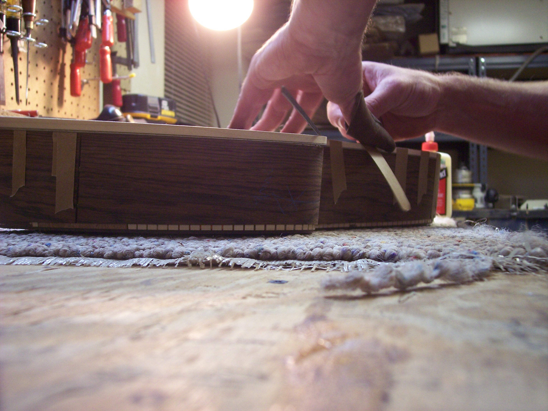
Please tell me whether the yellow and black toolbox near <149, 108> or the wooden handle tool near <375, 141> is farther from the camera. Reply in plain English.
The yellow and black toolbox sits farther back.

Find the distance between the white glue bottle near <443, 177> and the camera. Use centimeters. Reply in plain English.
The camera is 107.1 cm from the white glue bottle near <443, 177>.

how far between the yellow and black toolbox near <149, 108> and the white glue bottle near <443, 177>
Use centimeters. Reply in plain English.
Straight line: 74.7 cm.

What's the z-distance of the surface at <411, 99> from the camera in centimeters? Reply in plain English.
The surface at <411, 99> sits about 81.1 cm away.

